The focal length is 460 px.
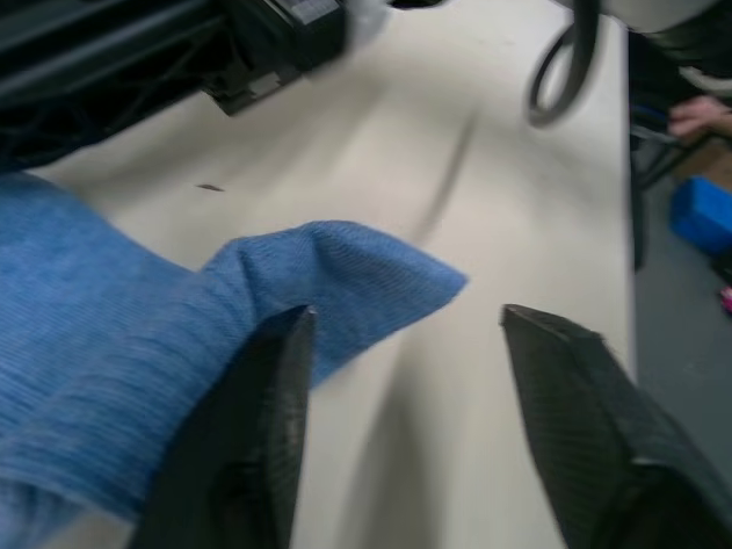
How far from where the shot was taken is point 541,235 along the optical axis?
0.20m

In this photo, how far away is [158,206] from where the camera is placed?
5.40 inches

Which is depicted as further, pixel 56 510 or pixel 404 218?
pixel 404 218

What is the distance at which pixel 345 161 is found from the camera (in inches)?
7.24

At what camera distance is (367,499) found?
109 millimetres

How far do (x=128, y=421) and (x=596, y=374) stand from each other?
0.215ft

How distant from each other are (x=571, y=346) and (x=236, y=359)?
52 mm

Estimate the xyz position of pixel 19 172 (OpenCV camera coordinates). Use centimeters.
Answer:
(-8.8, -2.6, 11.6)

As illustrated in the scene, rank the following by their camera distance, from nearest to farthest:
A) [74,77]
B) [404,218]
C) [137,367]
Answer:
1. [137,367]
2. [74,77]
3. [404,218]

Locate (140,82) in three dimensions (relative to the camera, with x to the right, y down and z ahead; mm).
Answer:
(-50, -42, 101)

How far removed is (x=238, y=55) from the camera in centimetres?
11.3

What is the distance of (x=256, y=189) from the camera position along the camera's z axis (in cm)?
15.7

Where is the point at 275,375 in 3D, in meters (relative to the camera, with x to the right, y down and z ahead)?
(-0.013, 0.014, 0.065)

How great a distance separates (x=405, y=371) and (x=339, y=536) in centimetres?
4.7

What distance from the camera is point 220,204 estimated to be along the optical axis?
14.7 centimetres

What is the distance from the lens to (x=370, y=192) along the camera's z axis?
0.18 meters

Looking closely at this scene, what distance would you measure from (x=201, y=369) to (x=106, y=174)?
0.314 feet

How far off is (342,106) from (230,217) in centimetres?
9.1

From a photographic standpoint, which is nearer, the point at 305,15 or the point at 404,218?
the point at 305,15

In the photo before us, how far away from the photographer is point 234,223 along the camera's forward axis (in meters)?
0.14

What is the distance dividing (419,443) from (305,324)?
2.10 inches

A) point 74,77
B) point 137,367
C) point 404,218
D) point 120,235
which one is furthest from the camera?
point 404,218

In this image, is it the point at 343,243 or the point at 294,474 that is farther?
the point at 343,243
